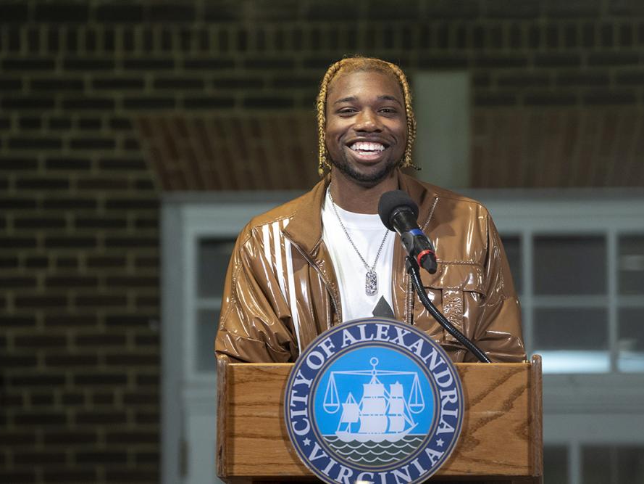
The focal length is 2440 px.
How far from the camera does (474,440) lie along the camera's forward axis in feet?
14.1

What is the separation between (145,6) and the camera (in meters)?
10.9

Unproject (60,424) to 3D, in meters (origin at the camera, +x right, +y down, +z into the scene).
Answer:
(-1.15, 0.80, 10.75)

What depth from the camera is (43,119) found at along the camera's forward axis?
10.9 metres

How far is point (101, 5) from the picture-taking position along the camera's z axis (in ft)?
35.8

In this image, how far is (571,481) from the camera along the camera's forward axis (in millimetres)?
10740

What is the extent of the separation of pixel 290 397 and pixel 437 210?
3.72 ft

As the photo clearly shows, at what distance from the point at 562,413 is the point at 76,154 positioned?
8.03ft

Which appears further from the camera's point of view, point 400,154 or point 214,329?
point 214,329

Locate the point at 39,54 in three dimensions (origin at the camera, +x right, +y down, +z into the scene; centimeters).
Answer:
(-127, -84, 1093)

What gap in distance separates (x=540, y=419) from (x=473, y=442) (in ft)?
0.44

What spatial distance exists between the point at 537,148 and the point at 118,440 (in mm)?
2238

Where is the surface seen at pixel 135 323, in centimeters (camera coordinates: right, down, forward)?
(-83, 36, 1078)

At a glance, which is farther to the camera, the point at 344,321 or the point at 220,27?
the point at 220,27

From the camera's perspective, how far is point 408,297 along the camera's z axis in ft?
16.8

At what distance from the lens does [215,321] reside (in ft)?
36.3

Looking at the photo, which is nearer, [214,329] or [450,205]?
[450,205]

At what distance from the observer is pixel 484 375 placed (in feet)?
14.2

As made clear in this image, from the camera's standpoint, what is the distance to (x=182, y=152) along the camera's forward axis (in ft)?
35.4

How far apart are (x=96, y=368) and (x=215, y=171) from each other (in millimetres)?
1016

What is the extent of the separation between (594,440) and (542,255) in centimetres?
86
